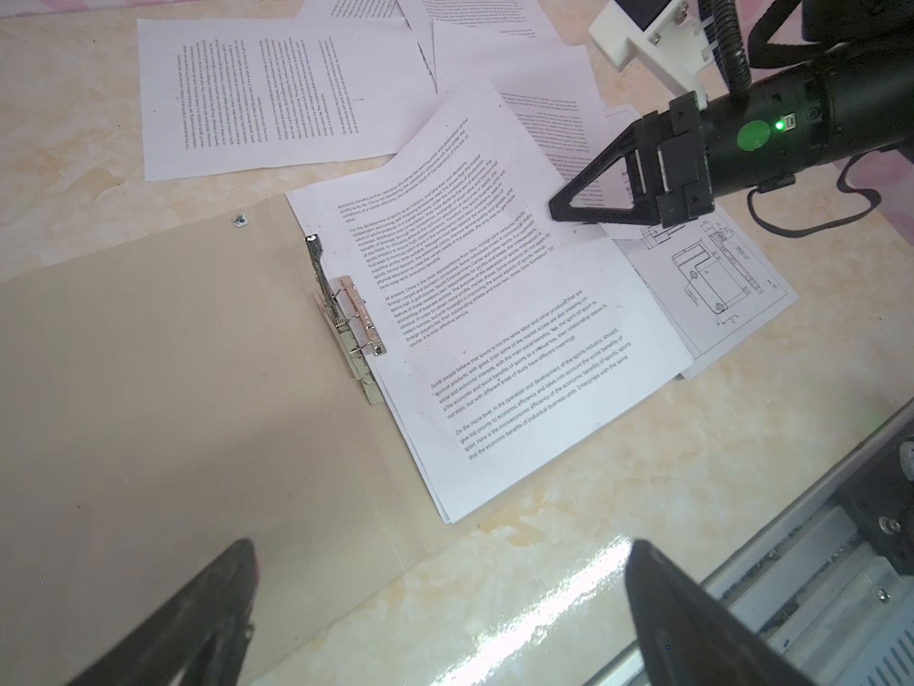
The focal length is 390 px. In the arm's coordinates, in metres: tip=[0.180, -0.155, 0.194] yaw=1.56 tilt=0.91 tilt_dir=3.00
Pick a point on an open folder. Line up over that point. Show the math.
Open folder: at (81, 386)
Spot straight below the gripper: (390, 546)
Error right in the image ≈ -0.216 m
Error up in the image ≈ 0.095 m
Image right, in the arm's axes = (cos(yaw), sin(yaw)) = (cos(1.56), sin(1.56)) = (0.011, 1.000)
Image up, in the arm's axes = (-sin(yaw), cos(yaw)) = (-1.000, 0.011)
Move = error right * image right + error up * image up = -0.216 * (0.011, 1.000) + 0.095 * (-1.000, 0.011) = (-0.097, -0.215) m
Goal = tip + move = (0.180, -0.155) + (-0.097, -0.215) = (0.083, -0.370) m
Distance to move = sqrt((-0.097)^2 + (-0.215)^2) = 0.236 m
Lined up already (within 0.02 m)? 0.236 >= 0.02, so no
